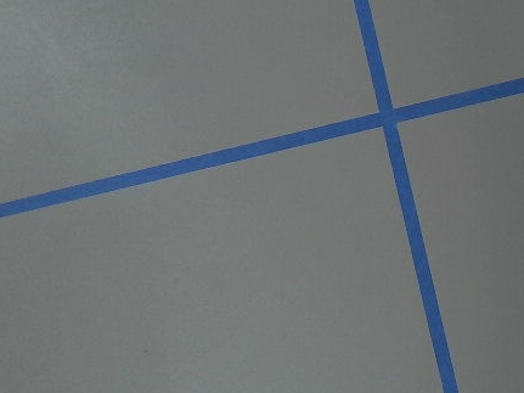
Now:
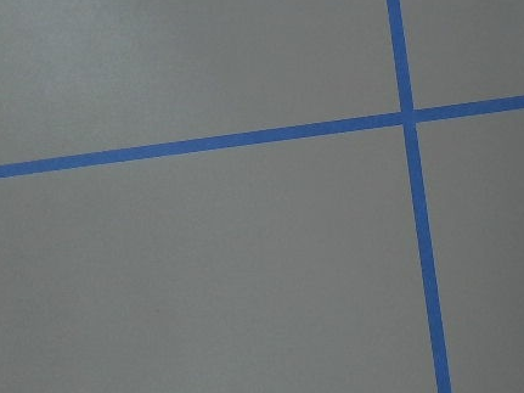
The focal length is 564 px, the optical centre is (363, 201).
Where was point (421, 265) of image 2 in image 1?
[417, 276]
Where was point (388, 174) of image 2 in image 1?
[372, 182]
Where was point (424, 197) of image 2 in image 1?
[414, 203]
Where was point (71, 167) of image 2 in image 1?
[33, 208]
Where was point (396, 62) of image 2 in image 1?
[369, 57]
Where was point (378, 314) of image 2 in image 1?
[377, 331]
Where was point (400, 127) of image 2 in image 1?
[380, 129]
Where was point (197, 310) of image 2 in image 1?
[187, 346]
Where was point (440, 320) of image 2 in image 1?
[443, 332]
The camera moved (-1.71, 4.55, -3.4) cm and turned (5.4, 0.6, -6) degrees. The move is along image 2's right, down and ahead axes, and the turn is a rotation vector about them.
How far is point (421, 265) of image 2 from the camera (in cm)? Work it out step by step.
In image 1: (417, 276)
Lens distortion: small
Corrected for the turn = (417, 276) rotated by (-5.4, -0.6, 6) degrees = (401, 336)
Parallax in y = 336 - 265 = 71 px
Pixels from centre = 336 - 201 = 135 px
Depth = (focal length * move down - pixels from centre * move ahead) / parallax = (564 * 4.55 - 135 * (-3.4)) / 71 = (2566.2 - (-459)) / 71 = 3025.2 / 71 = 42.6 cm
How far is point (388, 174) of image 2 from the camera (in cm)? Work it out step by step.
In image 1: (372, 182)
Lens distortion: small
Corrected for the turn = (372, 182) rotated by (-5.4, -0.6, 6) degrees = (365, 236)
Parallax in y = 236 - 174 = 62 px
Pixels from centre = 236 - 201 = 35 px
Depth = (focal length * move down - pixels from centre * move ahead) / parallax = (564 * 4.55 - 35 * (-3.4)) / 62 = (2566.2 - (-119)) / 62 = 2685.2 / 62 = 43.3 cm
